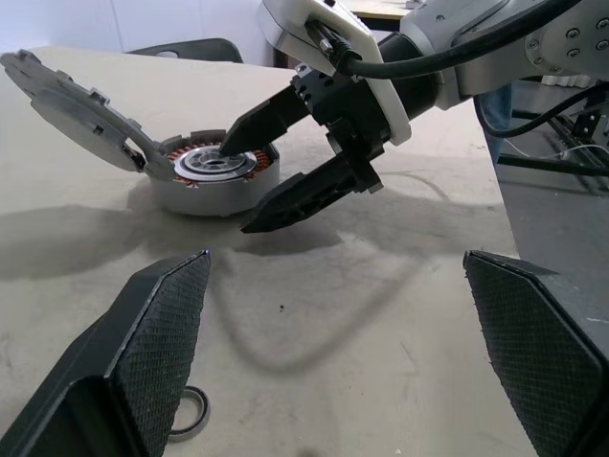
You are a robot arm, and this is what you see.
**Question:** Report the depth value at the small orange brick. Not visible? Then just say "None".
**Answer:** None

**Question:** Given the spot at pixel (281, 328) and the spot at pixel (255, 423), return the one closer to the camera.
**Answer:** The nearer to the camera, of the spot at pixel (281, 328) and the spot at pixel (255, 423), is the spot at pixel (255, 423).

**Question:** What is the Euclidean distance between the spot at pixel (372, 406) and the spot at pixel (414, 282)?
**Answer:** Between the spot at pixel (372, 406) and the spot at pixel (414, 282), the distance is 0.082 m.

